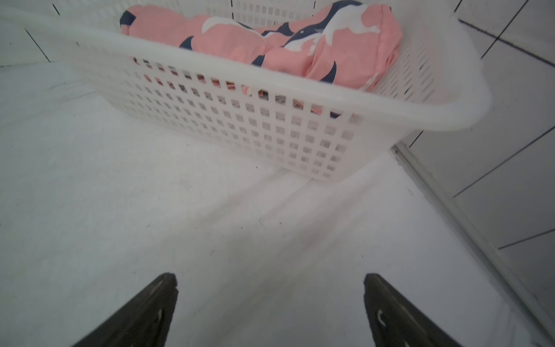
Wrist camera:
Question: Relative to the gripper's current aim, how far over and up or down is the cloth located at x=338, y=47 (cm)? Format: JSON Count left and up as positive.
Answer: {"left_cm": -6.4, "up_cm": 10.6}

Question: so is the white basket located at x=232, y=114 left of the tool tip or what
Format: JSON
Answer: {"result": true}

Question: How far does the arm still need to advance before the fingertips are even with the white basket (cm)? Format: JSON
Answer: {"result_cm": 9.5}

